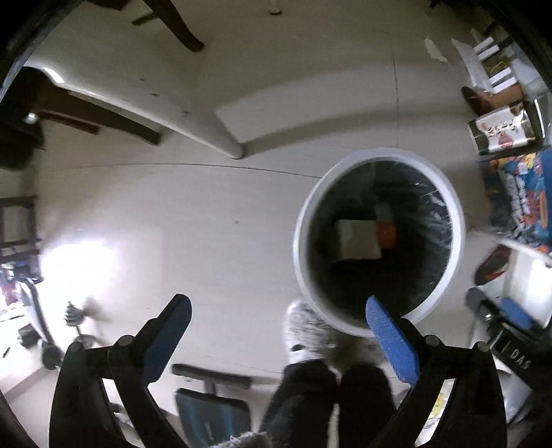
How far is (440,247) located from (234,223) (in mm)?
448

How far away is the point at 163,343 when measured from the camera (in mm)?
72

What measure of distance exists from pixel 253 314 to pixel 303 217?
0.40 meters

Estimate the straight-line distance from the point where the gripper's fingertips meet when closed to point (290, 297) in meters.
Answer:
0.42

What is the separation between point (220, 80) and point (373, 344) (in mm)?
845

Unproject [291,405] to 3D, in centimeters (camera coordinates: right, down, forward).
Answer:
(2.7, 34.6, 32.3)

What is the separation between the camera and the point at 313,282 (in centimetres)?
25.4

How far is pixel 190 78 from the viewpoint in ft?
1.58

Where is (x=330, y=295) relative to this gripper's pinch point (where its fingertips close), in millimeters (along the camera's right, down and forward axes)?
(75, 53, 156)

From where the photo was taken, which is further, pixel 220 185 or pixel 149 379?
pixel 220 185

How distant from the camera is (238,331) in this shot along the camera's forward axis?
1.830ft

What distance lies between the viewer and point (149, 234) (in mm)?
553

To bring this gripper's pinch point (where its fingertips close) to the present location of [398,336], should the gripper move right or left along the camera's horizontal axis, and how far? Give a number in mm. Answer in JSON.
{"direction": "right", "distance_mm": 51}

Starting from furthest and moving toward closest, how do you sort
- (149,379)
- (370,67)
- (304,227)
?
1. (370,67)
2. (304,227)
3. (149,379)

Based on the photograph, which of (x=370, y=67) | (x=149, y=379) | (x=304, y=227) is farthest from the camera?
(x=370, y=67)

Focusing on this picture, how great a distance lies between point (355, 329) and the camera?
248 millimetres

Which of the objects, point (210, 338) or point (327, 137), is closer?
point (327, 137)

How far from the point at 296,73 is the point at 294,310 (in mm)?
634

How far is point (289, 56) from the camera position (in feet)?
1.47

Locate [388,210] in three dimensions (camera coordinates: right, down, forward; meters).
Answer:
(0.214, -0.045, 0.367)

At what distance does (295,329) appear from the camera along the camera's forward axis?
47.8 cm

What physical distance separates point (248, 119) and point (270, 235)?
306 millimetres

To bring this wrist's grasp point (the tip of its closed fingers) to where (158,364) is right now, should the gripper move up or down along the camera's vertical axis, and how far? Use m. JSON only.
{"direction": "down", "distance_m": 0.019}

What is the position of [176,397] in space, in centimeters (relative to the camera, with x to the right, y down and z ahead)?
(-37.1, 60.1, 53.0)

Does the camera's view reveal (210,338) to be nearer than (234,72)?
No

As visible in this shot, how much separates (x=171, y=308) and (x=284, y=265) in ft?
1.45

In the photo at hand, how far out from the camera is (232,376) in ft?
1.90
